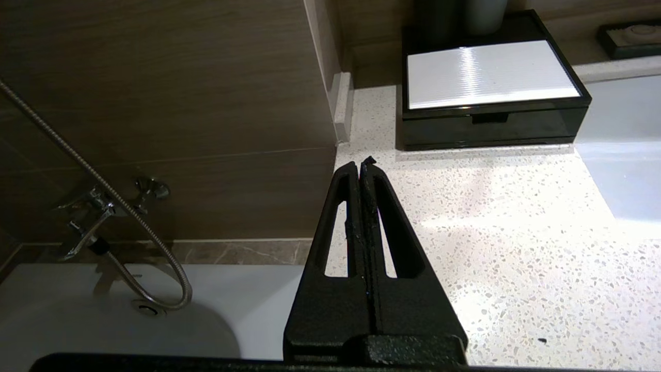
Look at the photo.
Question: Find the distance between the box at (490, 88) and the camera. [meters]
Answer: About 0.446 m from the camera.

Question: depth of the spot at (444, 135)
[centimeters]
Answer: About 45.2 cm from the camera.

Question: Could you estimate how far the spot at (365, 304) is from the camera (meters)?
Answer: 0.078 m from the camera.

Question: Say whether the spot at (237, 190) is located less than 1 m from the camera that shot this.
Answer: yep

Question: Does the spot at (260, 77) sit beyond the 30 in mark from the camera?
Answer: nope

